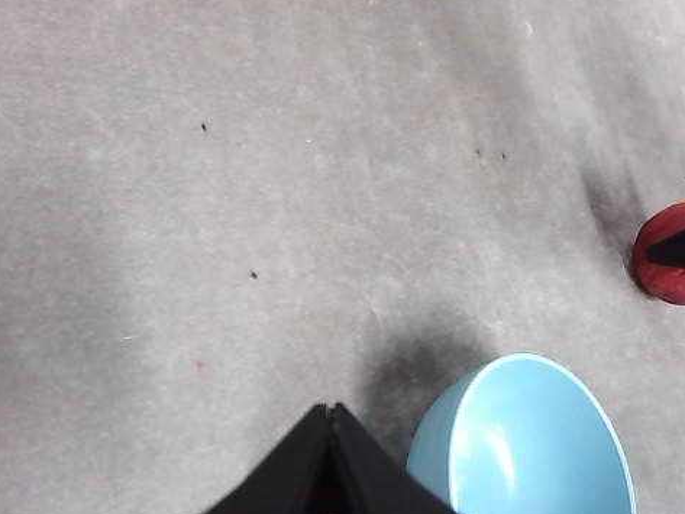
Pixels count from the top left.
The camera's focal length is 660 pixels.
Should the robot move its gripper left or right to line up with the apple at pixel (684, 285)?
Right.
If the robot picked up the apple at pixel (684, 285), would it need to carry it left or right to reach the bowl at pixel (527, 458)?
Left.
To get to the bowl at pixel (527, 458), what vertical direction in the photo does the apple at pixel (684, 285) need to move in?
Down.
